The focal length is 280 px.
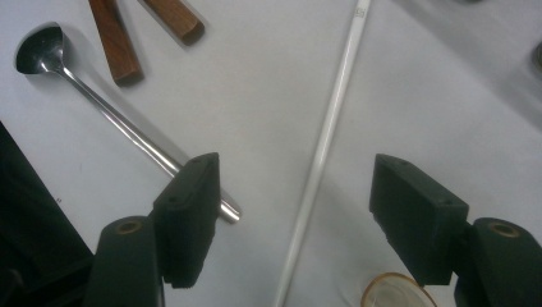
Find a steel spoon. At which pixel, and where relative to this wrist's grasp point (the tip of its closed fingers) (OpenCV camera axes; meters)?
(99,104), offset (-0.113, -0.037, 0.055)

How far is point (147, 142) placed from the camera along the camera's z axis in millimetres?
160

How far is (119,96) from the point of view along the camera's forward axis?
0.547 ft

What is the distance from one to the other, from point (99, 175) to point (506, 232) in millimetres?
182

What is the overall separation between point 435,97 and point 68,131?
0.211 meters

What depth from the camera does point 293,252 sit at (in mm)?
143

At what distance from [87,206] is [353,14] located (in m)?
0.188

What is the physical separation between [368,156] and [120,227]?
11.9 centimetres

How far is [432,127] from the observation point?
14.4cm

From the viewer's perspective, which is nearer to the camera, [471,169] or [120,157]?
[471,169]

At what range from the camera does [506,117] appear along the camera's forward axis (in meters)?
0.140

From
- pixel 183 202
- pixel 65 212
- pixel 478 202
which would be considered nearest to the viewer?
pixel 183 202

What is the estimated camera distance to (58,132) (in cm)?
16.8

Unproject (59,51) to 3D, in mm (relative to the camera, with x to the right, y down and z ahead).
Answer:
(-126, -61, 164)

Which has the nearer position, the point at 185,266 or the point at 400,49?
the point at 185,266

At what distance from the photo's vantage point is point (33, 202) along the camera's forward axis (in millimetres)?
164

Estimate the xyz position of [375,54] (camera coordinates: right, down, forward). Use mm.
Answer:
(58, -55, 153)

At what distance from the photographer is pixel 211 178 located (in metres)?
0.091
